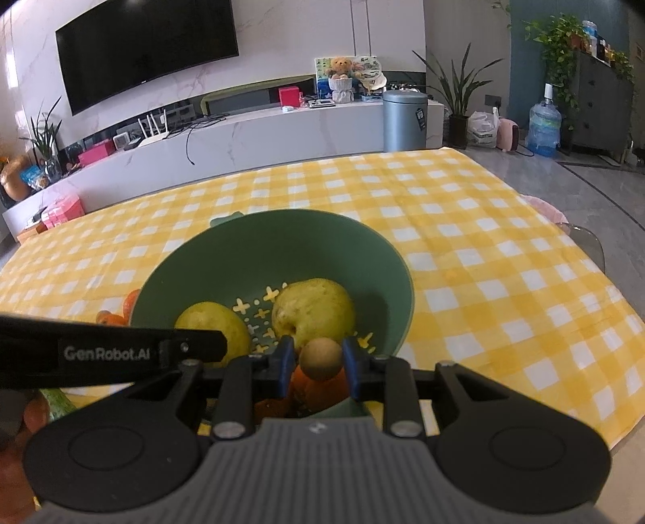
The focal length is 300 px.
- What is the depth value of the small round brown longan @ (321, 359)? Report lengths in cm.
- 12.9 centimeters
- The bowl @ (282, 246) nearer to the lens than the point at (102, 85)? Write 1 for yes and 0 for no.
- 1
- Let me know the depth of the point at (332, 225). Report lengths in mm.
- 260 millimeters
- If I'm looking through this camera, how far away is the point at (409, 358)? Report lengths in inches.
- 9.2 inches
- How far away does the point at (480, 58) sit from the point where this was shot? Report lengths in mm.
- 1564 millimeters
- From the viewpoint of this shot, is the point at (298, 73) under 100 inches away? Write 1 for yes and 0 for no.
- 1
